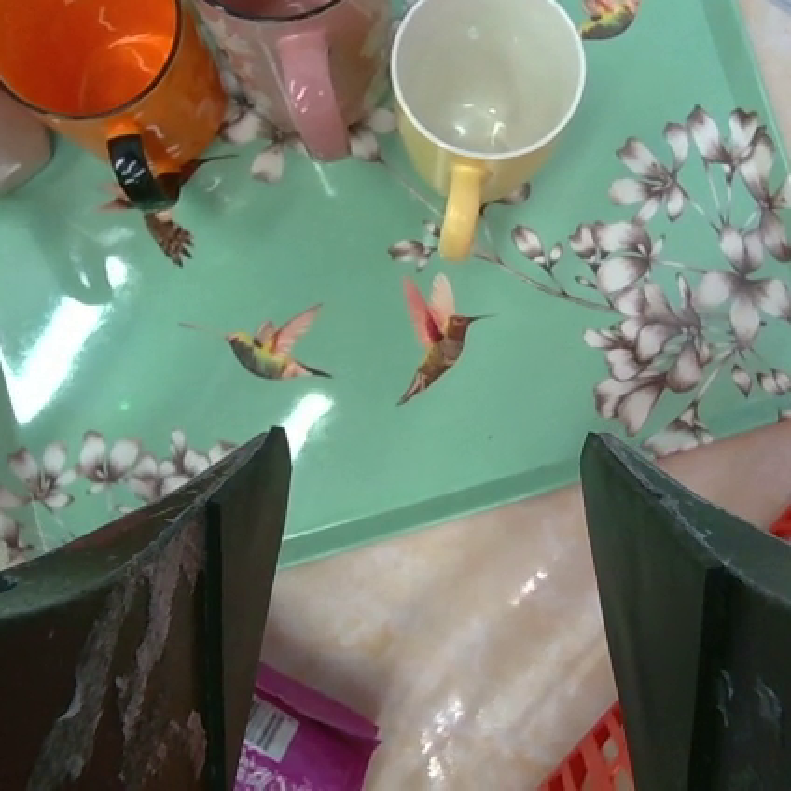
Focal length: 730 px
In the picture, is moving to the tray located at x=681, y=333 from the centre a move away from or towards the left edge? -> away from
To slide the tray located at x=681, y=333 to the horizontal centre of the photo, which way should it move, left or right? -> left
